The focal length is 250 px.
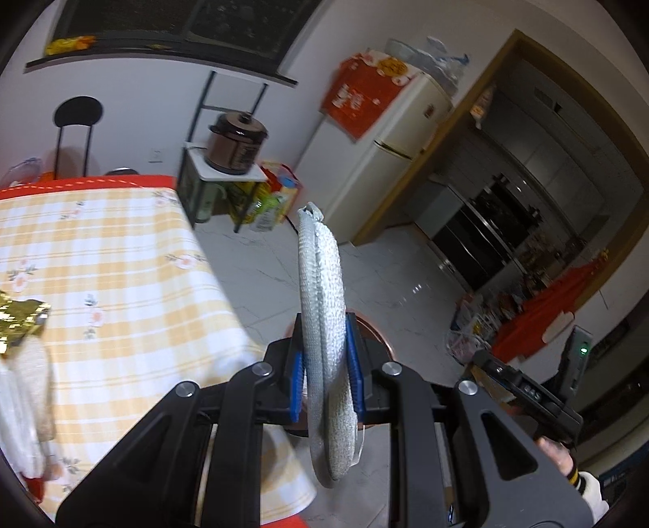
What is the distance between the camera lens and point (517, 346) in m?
1.307

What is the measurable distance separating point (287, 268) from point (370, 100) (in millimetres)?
1135

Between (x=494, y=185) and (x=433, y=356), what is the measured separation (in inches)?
95.42

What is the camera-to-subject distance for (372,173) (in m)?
1.420

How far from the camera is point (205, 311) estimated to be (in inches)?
12.03

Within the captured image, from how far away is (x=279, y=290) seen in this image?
4.589 feet

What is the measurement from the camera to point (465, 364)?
1.763 meters

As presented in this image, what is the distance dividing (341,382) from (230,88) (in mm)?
1469

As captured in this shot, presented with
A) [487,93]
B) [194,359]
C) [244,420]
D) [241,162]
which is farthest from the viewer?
[487,93]

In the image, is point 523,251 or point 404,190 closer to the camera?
point 404,190

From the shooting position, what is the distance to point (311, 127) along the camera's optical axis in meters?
1.629

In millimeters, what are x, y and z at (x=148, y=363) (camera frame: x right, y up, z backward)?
(-219, -125, -236)

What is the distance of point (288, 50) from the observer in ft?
3.623

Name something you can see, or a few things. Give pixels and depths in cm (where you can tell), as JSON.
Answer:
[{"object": "crumpled gold wrapper", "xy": [18, 321]}, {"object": "yellow checked cloth", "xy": [113, 276], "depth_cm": 27.4}]

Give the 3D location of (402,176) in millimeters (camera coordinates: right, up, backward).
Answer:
(565, 627, -1670)

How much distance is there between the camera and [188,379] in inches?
9.68

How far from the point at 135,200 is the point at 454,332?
229.4 centimetres

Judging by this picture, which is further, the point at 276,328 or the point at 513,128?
the point at 513,128
